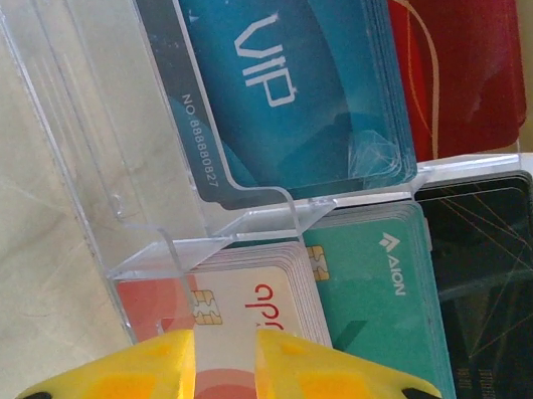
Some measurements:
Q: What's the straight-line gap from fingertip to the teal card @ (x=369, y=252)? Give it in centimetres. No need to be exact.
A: Around 4 centimetres
